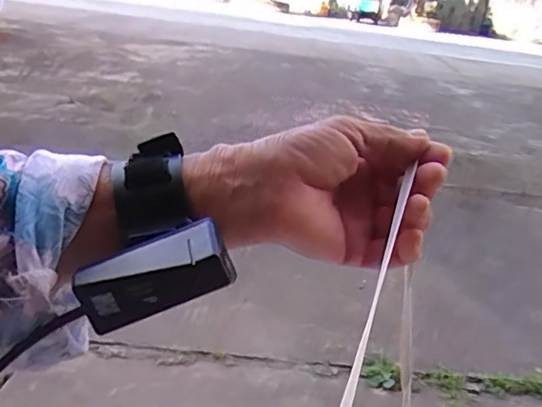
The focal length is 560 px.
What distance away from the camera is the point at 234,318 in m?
1.228

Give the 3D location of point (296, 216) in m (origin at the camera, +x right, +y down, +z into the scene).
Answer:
(0.013, 0.007, 0.290)

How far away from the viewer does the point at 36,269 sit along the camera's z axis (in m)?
0.257

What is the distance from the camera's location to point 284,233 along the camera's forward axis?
0.966ft

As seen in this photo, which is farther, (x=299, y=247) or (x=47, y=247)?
(x=299, y=247)

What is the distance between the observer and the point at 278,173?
28.7cm

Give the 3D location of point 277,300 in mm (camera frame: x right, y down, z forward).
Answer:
(15, 221, 1285)

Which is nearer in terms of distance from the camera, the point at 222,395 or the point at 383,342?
the point at 222,395

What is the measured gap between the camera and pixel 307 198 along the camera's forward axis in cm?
29.6

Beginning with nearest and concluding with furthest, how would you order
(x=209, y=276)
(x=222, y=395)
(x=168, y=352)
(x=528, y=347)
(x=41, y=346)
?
(x=209, y=276) < (x=41, y=346) < (x=222, y=395) < (x=168, y=352) < (x=528, y=347)

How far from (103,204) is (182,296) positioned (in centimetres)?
6.6

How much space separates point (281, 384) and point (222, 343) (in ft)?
0.551

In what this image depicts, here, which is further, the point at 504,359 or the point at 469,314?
the point at 469,314

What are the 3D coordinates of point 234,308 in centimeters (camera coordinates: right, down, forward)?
(-7.9, 23.3, 124.9)

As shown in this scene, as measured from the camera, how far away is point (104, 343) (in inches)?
43.15

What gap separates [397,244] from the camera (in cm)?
31.5

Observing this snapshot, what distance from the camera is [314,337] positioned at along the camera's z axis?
3.893 ft

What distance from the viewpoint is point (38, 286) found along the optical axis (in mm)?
255

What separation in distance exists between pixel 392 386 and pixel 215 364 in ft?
1.090

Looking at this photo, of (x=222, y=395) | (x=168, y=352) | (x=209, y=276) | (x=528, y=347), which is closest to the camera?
(x=209, y=276)

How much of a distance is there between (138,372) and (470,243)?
111.1 cm

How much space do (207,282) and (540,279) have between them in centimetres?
148.8

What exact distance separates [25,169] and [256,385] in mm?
808
